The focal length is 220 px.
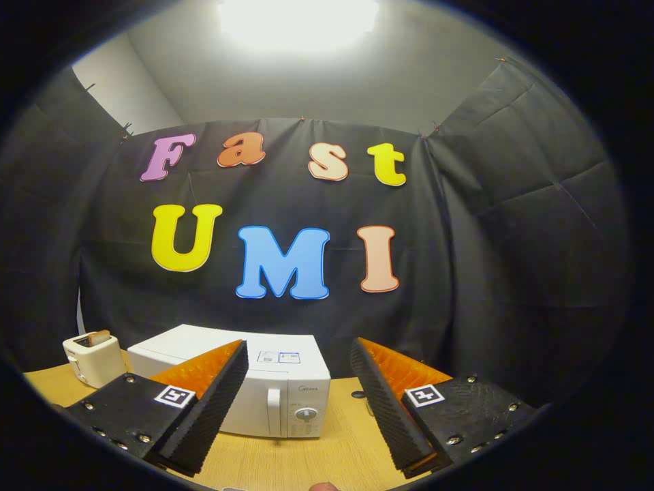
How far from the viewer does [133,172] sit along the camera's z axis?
76.3 centimetres

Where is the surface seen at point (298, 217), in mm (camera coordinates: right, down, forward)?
(-108, -126, 855)

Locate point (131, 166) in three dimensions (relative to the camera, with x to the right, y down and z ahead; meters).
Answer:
(-1.012, -0.506, 0.767)

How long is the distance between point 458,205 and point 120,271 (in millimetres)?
1448

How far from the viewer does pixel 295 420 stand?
280 mm

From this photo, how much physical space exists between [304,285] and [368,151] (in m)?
0.762

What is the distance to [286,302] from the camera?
0.781 meters

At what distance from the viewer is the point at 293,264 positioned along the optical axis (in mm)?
813

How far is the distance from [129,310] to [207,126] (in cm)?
111.8

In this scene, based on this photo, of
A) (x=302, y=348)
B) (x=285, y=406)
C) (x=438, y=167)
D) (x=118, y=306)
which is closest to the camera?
(x=285, y=406)

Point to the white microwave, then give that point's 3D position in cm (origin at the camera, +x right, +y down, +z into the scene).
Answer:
[263, 389], at (-9.8, 27.4, 28.7)

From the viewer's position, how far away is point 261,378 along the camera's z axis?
11.48 inches

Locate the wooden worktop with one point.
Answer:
[298,464]

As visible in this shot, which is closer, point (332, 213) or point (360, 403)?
point (360, 403)

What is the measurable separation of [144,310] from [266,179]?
812 mm

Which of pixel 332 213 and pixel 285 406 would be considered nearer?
pixel 285 406

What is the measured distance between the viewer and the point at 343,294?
81.5cm

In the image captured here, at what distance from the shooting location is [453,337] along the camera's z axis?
66.6 centimetres

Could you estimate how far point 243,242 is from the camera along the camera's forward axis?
802mm

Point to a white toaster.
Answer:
[93,359]
